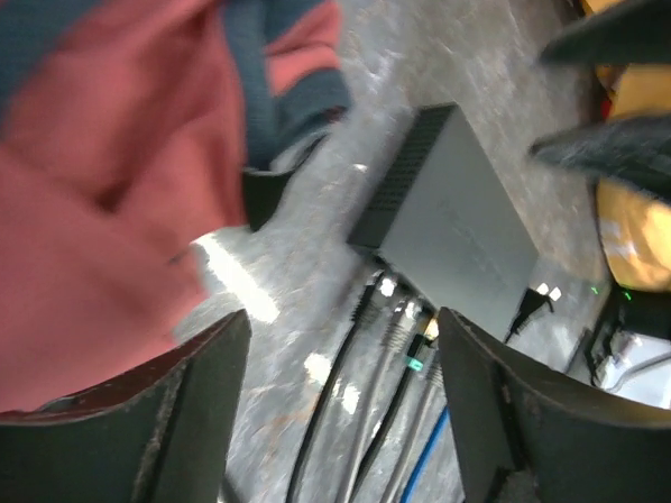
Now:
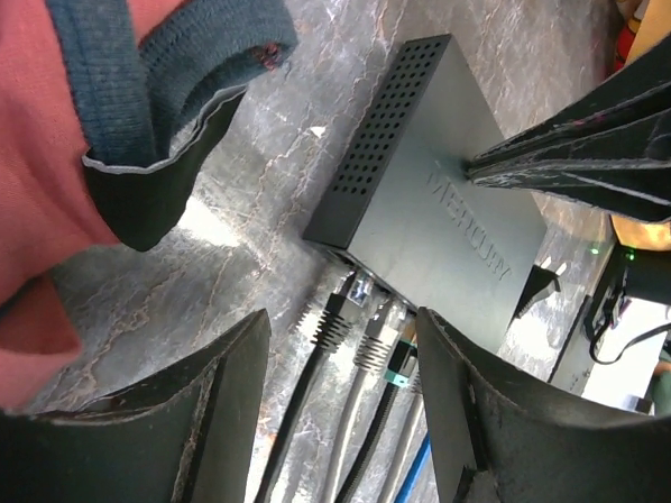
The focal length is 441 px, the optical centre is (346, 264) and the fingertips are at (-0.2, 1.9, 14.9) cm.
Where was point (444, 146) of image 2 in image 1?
[452, 183]
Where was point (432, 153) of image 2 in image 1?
[443, 187]
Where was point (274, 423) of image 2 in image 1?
[317, 386]
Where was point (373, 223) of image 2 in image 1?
[399, 234]
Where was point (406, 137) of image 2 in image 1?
[424, 173]
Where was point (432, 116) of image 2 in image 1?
[443, 160]
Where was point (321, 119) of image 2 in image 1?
[363, 159]
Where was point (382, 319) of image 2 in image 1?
[403, 310]
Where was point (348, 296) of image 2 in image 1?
[379, 288]
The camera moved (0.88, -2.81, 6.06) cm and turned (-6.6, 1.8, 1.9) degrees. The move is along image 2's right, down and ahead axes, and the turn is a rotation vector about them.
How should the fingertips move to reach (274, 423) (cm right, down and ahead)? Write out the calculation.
In image 1: (317, 386)
Lens distortion: small
With the camera's turn undone = (317, 386) rotated by (6.6, -1.8, -1.9) degrees = (307, 334)
Parallax in y = 334 − 423 = -89 px
Pixels from centre = 334 − 264 = 70 px
Depth = (focal length × move down − pixels from centre × move ahead) ÷ parallax = (441 × (-2.81) − 70 × 6.06) ÷ (-89) = (-1239.21 − 424.2) ÷ (-89) = -1663.41 ÷ (-89) = 18.7 cm
Right of the camera = (x − centre x) × depth ÷ focal length = (274 − 346) × 18.7 ÷ 441 = -3.1 cm
Down from the camera = (y − centre y) × depth ÷ focal length = (423 − 264) × 18.7 ÷ 441 = 6.7 cm
Offset = (right, down, depth) − fingertips = (-3.1, 6.7, 18.7) − (-0.2, 1.9, 14.9) = (-2.9, 4.8, 3.8) cm
Is that point where the fingertips would close? no
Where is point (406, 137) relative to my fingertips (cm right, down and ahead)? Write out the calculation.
In image 1: (424, 173)
Lens distortion: small
With the camera's turn undone = (424, 173) rotated by (6.6, -1.8, -1.9) degrees = (408, 117)
Parallax in y = 117 − 137 = -20 px
Pixels from centre = 117 − 264 = -147 px
Depth = (focal length × move down − pixels from centre × move ahead) ÷ parallax = (441 × (-2.81) − (-147) × 6.06) ÷ (-20) = (-1239.21 − (-890.82)) ÷ (-20) = -348.39 ÷ (-20) = 17.4 cm
Right of the camera = (x − centre x) × depth ÷ focal length = (406 − 346) × 17.4 ÷ 441 = 2.4 cm
Down from the camera = (y − centre y) × depth ÷ focal length = (137 − 264) × 17.4 ÷ 441 = -5.0 cm
Offset = (right, down, depth) − fingertips = (2.4, -5.0, 17.4) − (-0.2, 1.9, 14.9) = (2.6, -6.9, 2.5) cm
Is that point where the fingertips would close? no
